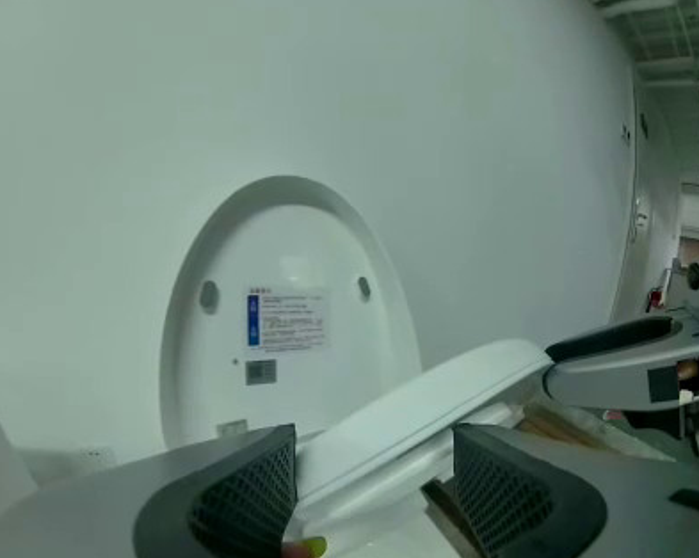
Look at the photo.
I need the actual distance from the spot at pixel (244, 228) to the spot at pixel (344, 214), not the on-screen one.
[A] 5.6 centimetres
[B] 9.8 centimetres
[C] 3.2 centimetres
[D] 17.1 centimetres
D
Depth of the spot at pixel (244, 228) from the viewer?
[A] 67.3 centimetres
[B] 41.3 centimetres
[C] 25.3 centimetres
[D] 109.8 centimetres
B
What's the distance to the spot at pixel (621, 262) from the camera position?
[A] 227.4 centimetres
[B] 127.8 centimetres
B
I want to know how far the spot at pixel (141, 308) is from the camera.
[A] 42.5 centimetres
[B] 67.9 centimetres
A
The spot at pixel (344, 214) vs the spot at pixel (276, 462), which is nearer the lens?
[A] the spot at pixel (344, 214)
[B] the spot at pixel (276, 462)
B
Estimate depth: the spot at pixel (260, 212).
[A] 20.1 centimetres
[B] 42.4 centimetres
B
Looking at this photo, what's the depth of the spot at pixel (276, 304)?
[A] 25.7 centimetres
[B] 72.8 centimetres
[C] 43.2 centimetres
C
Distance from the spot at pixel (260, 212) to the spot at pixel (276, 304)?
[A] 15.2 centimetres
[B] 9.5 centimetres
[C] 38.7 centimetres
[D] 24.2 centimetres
A
